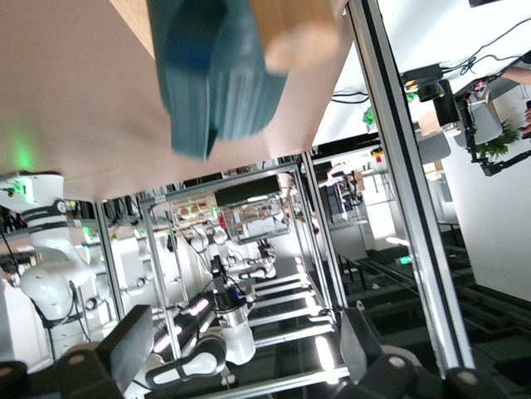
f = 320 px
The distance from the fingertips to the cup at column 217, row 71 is 12 centimeters.
